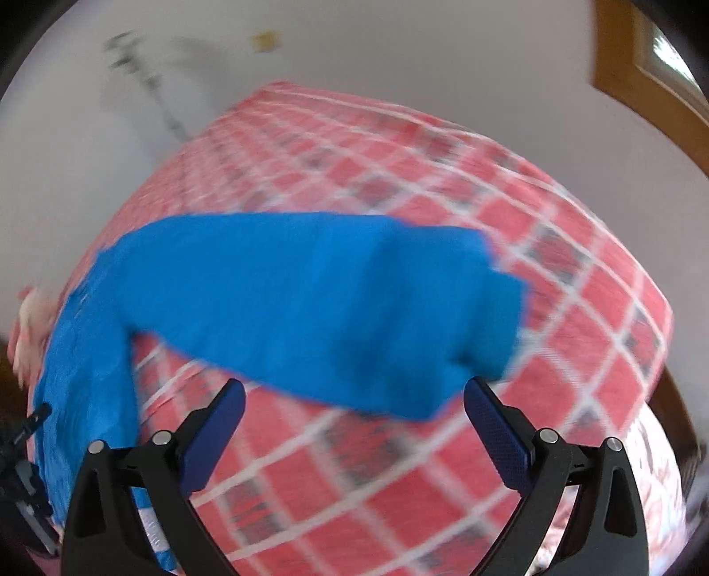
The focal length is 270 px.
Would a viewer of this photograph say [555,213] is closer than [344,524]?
No

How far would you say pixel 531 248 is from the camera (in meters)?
0.165

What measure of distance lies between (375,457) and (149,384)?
22.2cm

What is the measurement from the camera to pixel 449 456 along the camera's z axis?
124mm

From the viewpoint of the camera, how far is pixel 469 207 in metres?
0.196

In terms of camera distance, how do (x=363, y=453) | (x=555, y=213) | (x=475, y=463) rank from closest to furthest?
(x=475, y=463)
(x=363, y=453)
(x=555, y=213)

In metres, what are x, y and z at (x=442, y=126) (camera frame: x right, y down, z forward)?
(0.099, -0.199, 0.253)

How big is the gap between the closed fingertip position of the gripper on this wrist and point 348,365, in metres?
0.027

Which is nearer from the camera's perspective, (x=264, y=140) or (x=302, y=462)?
(x=302, y=462)

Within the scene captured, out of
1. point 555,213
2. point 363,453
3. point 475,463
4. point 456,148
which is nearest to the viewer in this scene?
point 475,463

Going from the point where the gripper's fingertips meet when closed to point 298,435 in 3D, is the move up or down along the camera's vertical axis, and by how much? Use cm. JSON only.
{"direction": "down", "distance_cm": 4.6}

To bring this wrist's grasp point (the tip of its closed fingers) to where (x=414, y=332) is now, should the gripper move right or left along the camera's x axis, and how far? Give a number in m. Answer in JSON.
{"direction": "right", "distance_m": 0.030}

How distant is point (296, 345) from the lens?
0.173 meters

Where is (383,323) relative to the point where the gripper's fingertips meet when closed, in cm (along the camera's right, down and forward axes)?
(1.5, -2.4, 2.4)

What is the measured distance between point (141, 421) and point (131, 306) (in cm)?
12.3

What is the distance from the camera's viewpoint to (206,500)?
0.139 m

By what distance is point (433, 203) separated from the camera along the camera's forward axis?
207 millimetres

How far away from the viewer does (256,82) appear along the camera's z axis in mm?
921

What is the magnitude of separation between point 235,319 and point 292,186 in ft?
0.515

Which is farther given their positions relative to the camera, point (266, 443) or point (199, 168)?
point (199, 168)

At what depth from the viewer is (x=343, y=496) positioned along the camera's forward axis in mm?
127

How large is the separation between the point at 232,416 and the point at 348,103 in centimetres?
44.2

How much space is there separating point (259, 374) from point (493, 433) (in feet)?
0.486

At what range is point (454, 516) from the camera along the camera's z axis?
0.105 m

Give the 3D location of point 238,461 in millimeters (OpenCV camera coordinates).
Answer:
(-79, 108, 150)

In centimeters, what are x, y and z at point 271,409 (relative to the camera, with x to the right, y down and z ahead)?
(-5.5, 7.0, 16.3)

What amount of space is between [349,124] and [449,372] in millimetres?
335
